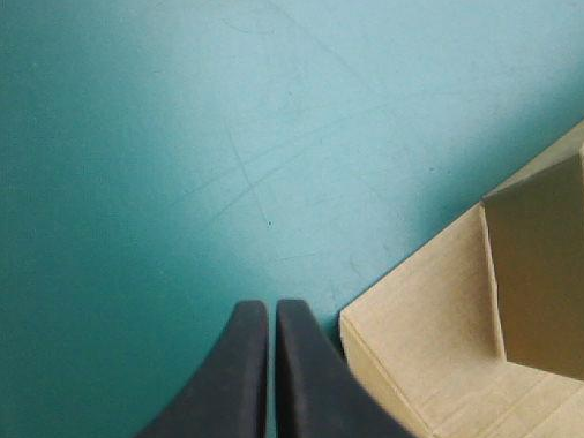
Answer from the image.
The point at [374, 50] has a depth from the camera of 330 mm.
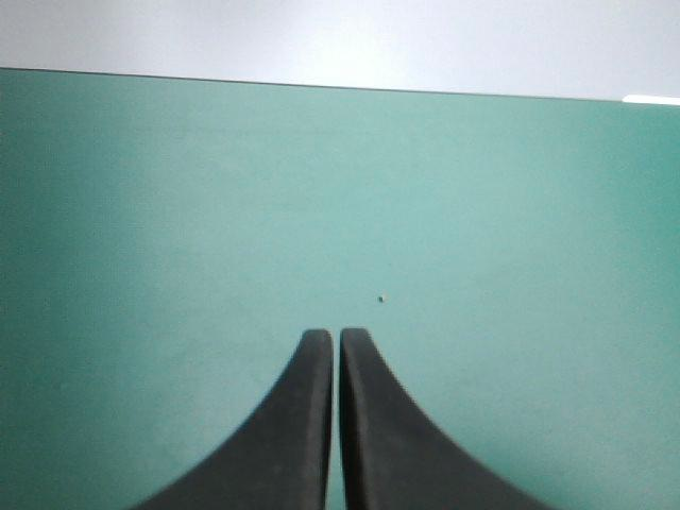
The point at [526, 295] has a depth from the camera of 457 mm.
